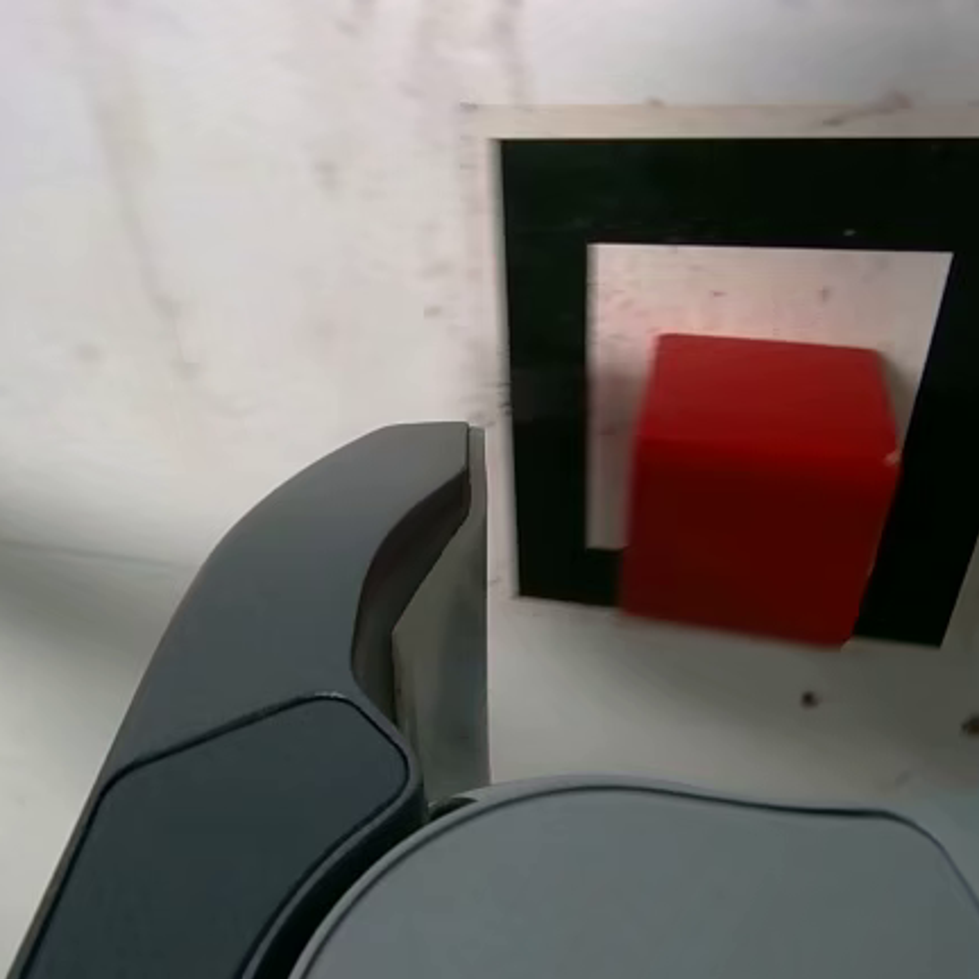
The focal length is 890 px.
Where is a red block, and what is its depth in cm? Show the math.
Location: (764, 454)
Opposite edges: (633, 467), (888, 503)
Size in the image = sqrt((888 - 633)^2 + (503 - 467)^2) = 258 px
True size: about 3.8 cm
Distance from the camera = focal length * true size / size in the image = 890 * 3.8 / 258 = 13.1 cm
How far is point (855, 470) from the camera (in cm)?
12.8
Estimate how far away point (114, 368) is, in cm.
20.9
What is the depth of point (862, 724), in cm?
21.2
